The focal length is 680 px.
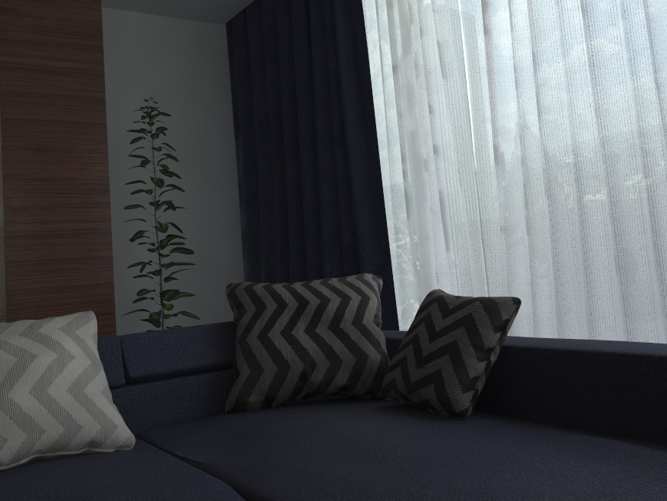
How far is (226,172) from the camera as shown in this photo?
4704 mm

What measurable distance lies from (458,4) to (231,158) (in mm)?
2224

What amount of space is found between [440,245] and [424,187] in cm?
31

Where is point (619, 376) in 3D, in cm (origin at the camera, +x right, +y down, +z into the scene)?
(71, 31, 170)

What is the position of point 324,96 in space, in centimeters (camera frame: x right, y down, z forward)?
(-5, -87, 378)

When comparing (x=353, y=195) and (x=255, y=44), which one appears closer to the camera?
(x=353, y=195)

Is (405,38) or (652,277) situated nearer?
(652,277)

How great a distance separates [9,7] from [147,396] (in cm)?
194

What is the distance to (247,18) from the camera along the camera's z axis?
446cm

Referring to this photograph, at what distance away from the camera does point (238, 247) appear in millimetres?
4720

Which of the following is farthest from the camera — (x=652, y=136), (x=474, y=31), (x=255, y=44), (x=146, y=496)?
(x=255, y=44)

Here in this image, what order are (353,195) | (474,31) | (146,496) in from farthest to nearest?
(353,195) > (474,31) > (146,496)

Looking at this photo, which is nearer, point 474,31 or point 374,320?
point 374,320

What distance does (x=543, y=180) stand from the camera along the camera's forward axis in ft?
8.84

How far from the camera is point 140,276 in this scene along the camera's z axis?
391 centimetres

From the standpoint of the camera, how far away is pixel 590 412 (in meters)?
1.77

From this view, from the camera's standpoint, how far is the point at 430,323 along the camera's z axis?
2.13 m

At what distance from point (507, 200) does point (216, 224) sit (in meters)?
2.41

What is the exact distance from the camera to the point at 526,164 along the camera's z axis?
270 centimetres

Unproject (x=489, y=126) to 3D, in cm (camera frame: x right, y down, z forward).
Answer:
(68, -54, 289)

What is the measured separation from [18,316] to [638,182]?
2566 millimetres

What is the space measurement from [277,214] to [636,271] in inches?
93.9

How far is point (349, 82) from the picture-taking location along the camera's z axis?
358 cm
